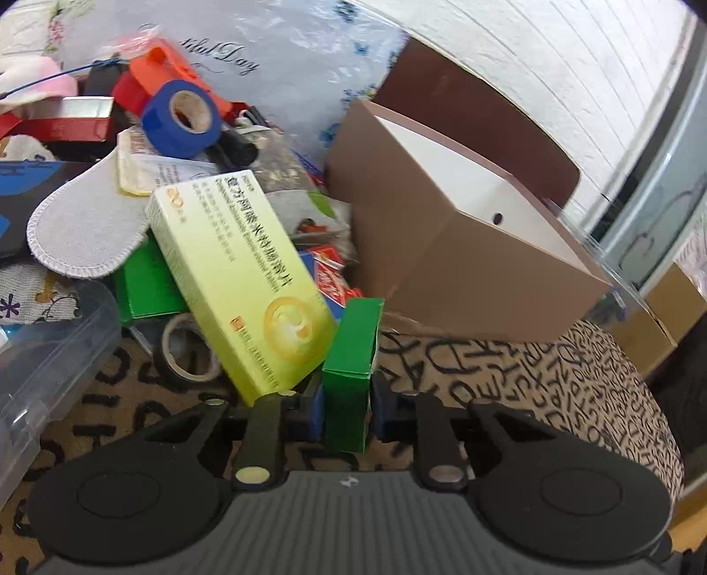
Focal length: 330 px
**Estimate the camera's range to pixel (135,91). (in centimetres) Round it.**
The z-distance from the camera to pixel (135,91) is 17 centimetres.

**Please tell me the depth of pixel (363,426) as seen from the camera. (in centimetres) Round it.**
The distance from the camera to pixel (363,426) is 13 centimetres.

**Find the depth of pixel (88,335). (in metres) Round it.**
The distance between the lens and pixel (88,335) is 0.13 metres.

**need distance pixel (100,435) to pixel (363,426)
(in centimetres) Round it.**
distance from pixel (100,435) to pixel (363,426) is roughly 12 centimetres

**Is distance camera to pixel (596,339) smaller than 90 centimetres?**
yes

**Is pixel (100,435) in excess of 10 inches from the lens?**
no

